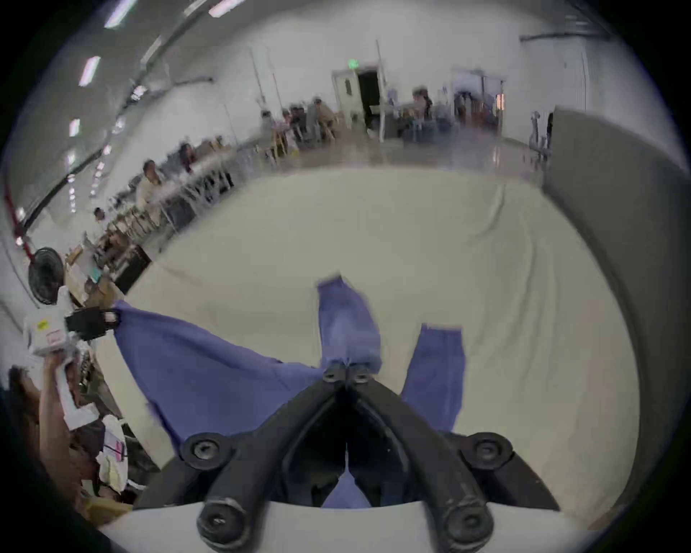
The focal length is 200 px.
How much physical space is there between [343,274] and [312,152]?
178.23 inches

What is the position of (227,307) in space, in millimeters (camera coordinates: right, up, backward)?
(-307, -81, -472)

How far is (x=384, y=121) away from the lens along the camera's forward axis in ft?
10.391

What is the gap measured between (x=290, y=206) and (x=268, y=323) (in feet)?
1.837

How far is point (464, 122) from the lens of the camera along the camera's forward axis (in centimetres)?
450.3

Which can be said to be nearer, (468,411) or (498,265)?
(468,411)

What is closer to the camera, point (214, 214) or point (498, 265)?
point (498, 265)

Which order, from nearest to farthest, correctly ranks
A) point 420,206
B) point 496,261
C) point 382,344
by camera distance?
point 382,344 < point 496,261 < point 420,206

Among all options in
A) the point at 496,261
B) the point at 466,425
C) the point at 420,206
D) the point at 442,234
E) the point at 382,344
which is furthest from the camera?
the point at 420,206

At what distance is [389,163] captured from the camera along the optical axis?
2.612 metres

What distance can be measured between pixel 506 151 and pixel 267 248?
5626mm

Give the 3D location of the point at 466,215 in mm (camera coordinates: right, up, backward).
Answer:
(406, 206, -588)

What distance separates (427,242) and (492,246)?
193mm

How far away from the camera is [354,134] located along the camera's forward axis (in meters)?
4.907

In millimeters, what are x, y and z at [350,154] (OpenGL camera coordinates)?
(93, 2175, -3249)

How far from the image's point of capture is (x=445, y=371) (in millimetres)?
288

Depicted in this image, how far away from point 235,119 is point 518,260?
9.370 meters

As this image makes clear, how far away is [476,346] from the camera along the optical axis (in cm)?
30.8

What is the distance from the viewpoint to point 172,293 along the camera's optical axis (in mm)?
557

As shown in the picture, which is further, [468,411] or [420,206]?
[420,206]

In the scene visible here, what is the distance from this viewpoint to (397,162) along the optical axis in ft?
8.698

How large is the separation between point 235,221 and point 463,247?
0.898 meters

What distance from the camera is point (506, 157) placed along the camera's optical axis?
9.241 feet
